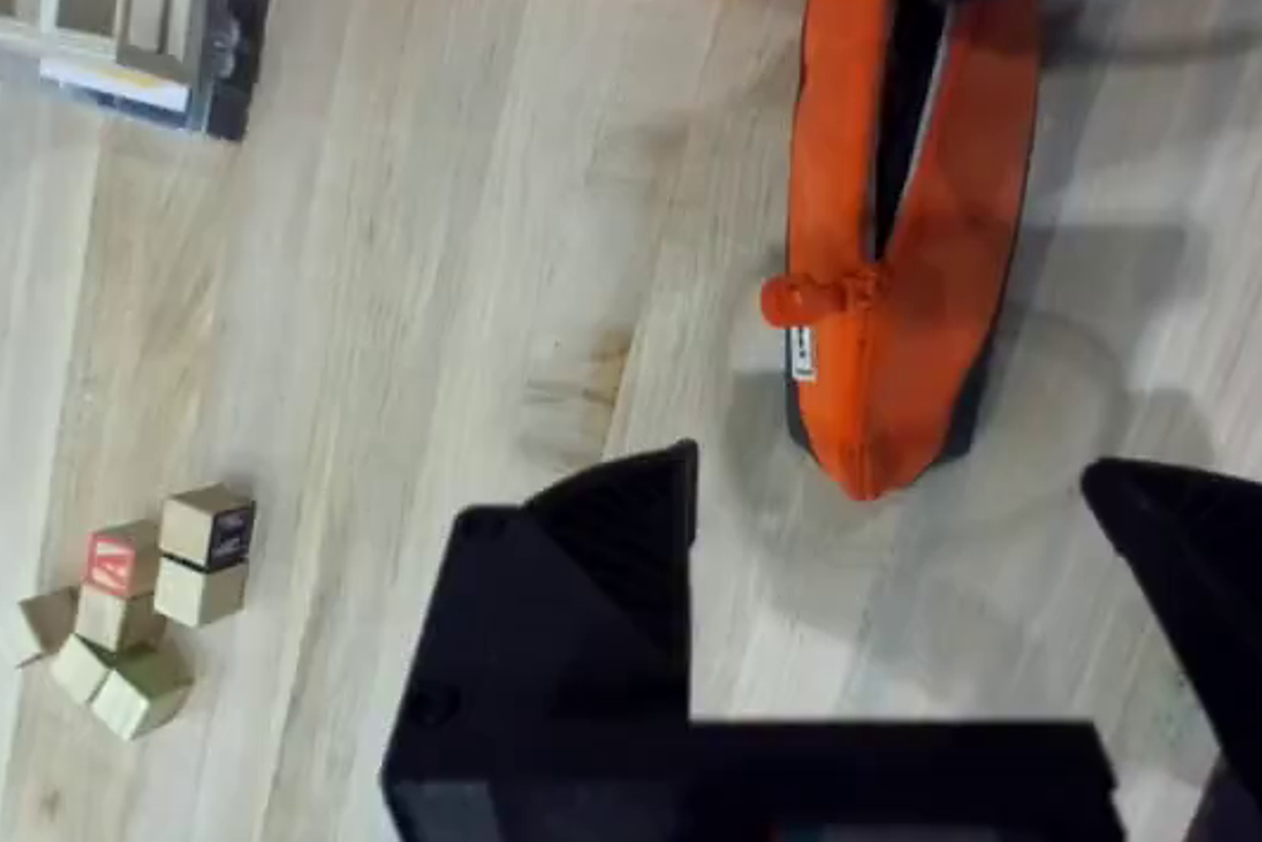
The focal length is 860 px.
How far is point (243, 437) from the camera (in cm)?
46.1
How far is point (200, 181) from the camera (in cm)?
45.4
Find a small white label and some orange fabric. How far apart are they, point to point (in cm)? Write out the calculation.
Small white label: at (802, 378), depth ≈ 33.1 cm
Orange fabric: at (897, 311), depth ≈ 28.0 cm
Difference in the image plane ≈ 3.1 cm
Depth difference = 33.1 − 28.0 = 5.1 cm
Distance = √(difference in the image plane² + depth difference²) = √(3.1² + 5.1²) = 6.0 cm
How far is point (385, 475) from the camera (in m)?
0.440
